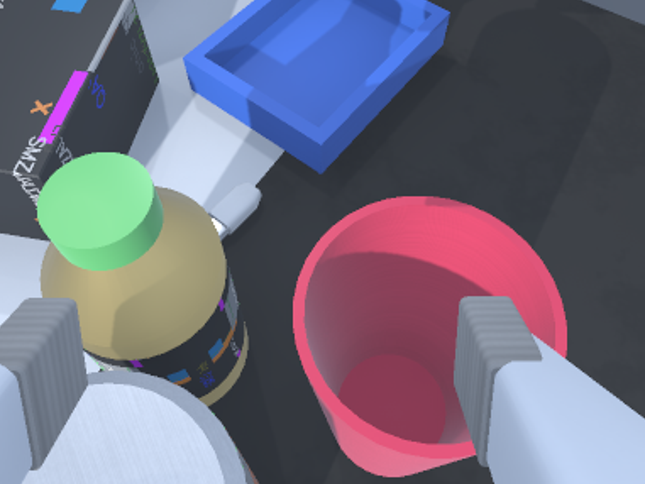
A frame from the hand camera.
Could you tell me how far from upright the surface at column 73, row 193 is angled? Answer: Approx. 90 degrees.
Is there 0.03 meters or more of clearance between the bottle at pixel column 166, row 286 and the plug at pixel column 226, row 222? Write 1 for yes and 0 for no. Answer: 0
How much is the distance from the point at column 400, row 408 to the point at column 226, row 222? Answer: Approx. 0.11 meters.
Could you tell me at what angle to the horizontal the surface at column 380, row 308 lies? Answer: Approx. 84 degrees.
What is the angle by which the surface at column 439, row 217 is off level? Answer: Approx. 84 degrees.
